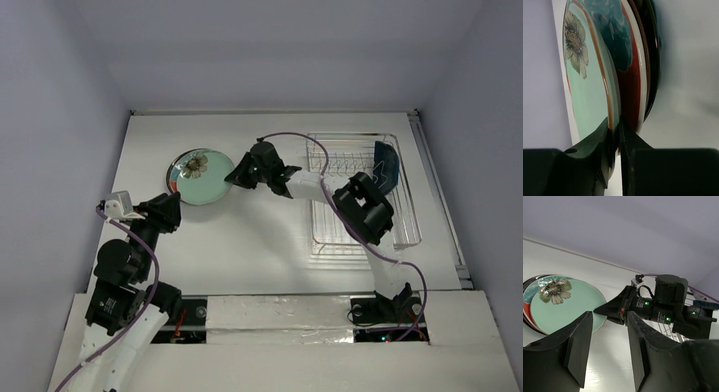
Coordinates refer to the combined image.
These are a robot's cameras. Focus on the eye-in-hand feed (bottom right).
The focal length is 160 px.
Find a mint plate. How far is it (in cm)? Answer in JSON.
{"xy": [566, 308], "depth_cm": 45.0}
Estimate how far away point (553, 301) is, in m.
0.450
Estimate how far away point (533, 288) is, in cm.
42.1
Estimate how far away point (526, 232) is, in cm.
64.4
